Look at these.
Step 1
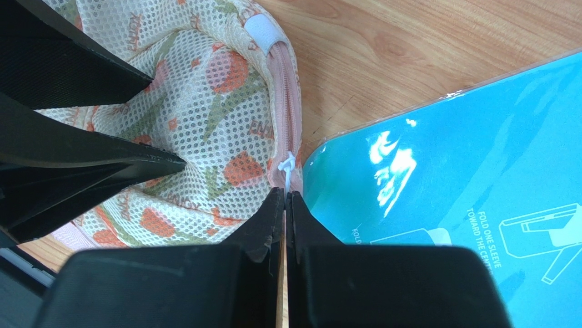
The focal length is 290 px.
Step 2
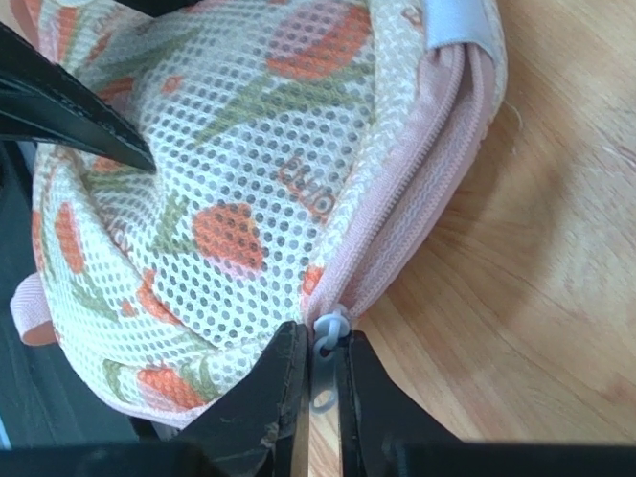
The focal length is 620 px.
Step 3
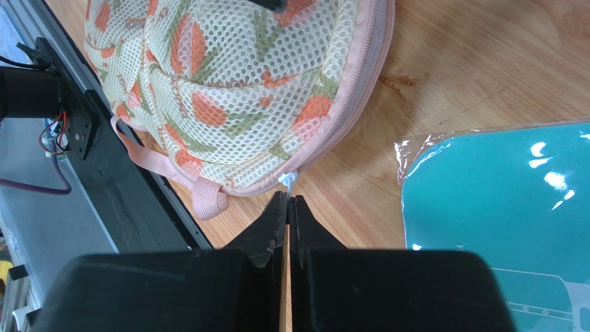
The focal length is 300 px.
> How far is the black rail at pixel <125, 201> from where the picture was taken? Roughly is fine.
Approximately 35 cm.
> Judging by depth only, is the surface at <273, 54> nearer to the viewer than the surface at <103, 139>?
Yes.
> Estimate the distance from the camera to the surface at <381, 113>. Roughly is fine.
Approximately 17 cm.
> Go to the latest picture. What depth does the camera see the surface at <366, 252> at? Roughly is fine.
Approximately 3 cm.
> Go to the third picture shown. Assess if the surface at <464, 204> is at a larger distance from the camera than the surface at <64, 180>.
No.
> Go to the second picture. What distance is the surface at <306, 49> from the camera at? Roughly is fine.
Approximately 16 cm.
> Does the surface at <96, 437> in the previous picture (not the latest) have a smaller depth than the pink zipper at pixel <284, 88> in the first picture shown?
No.
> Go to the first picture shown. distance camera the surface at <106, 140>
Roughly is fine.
Approximately 12 cm.
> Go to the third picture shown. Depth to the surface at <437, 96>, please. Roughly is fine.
Approximately 15 cm.
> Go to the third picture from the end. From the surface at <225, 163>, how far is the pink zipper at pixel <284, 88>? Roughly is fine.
Approximately 5 cm.
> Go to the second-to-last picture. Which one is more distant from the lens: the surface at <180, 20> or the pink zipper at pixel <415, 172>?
The surface at <180, 20>.
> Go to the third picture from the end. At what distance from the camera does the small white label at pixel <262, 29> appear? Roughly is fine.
Approximately 15 cm.
